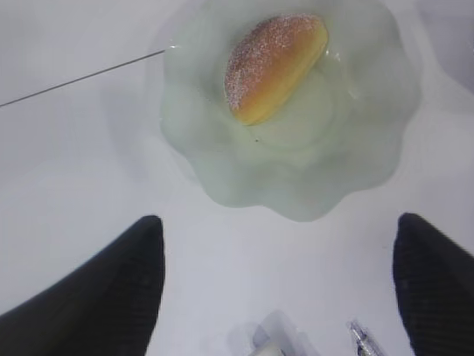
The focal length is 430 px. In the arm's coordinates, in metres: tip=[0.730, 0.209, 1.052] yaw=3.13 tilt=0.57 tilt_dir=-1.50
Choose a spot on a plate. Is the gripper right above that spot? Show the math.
Plate: at (331, 145)
Spot straight below the gripper: (291, 228)
Offset right in the picture ≈ 0.038 m
Offset up in the picture ≈ 0.075 m
Picture right, in the arm's axes = (cos(yaw), sin(yaw)) = (cos(3.13), sin(3.13)) = (-1.000, 0.012)
Picture up, in the arm's axes = (-sin(yaw), cos(yaw)) = (-0.012, -1.000)
Move = offset right * picture right + offset up * picture up = 0.038 * (-1.000, 0.012) + 0.075 * (-0.012, -1.000) = (-0.039, -0.075) m
Goal = tip + move = (0.730, 0.209) + (-0.039, -0.075) = (0.691, 0.134) m
Length of the move = sqrt((-0.039)^2 + (-0.075)^2) = 0.085 m
Lined up (within 0.02 m)? 0.085 >= 0.02, so no
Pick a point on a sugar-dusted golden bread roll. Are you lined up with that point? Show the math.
Sugar-dusted golden bread roll: at (273, 59)
Spot straight below the gripper: (291, 228)
Offset right in the picture ≈ -0.014 m
Offset up in the picture ≈ 0.137 m
Picture right, in the arm's axes = (cos(yaw), sin(yaw)) = (cos(3.13), sin(3.13)) = (-1.000, 0.012)
Picture up, in the arm's axes = (-sin(yaw), cos(yaw)) = (-0.012, -1.000)
Move = offset right * picture right + offset up * picture up = -0.014 * (-1.000, 0.012) + 0.137 * (-0.012, -1.000) = (0.012, -0.137) m
Goal = tip + move = (0.730, 0.209) + (0.012, -0.137) = (0.742, 0.072) m
Length of the move = sqrt(0.012^2 + (-0.137)^2) = 0.138 m
Lined up (within 0.02 m)? 0.138 >= 0.02, so no
